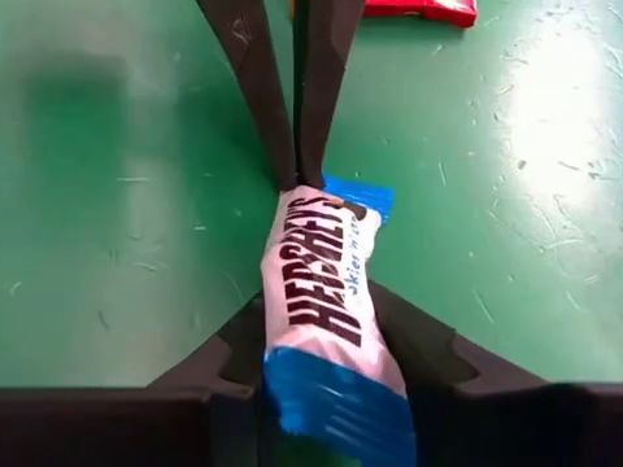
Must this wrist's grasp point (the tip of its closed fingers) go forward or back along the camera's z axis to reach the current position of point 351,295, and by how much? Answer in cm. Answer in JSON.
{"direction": "back", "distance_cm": 2.6}

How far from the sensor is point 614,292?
0.457ft

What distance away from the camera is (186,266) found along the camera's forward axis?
113 mm

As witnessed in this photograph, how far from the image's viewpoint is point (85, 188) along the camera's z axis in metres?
0.12

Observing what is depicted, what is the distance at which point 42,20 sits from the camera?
0.15 meters

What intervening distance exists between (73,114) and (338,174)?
89 mm

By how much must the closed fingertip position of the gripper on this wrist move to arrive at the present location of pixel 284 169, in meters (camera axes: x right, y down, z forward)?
(-0.013, -0.038, 0.018)

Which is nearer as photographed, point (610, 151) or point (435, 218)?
point (435, 218)

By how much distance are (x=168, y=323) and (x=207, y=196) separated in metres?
0.04

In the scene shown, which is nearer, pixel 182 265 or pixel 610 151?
pixel 182 265

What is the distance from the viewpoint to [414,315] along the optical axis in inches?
3.28

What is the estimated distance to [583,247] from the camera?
0.480ft

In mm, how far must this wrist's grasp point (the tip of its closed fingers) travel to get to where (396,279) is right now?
25

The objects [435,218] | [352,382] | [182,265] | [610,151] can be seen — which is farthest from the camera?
[610,151]

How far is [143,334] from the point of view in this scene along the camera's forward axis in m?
0.10

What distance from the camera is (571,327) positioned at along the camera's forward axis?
0.13 m

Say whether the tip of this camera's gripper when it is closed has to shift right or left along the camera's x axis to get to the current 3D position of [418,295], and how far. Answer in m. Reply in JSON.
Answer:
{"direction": "right", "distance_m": 0.026}

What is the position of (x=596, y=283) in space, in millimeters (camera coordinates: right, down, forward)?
(93, 16, 140)

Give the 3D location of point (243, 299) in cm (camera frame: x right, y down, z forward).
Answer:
(-1.9, 1.8, 11.2)

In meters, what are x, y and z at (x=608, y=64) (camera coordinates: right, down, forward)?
(0.146, -0.083, 0.210)

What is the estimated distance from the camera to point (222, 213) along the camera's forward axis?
12.3 centimetres

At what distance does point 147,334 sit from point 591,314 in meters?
0.13

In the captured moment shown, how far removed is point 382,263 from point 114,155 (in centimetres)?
8.9

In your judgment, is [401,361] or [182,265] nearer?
[401,361]

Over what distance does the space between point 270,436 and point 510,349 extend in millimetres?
78

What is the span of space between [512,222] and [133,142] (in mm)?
129

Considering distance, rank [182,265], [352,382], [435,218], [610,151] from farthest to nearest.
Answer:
[610,151] → [435,218] → [182,265] → [352,382]
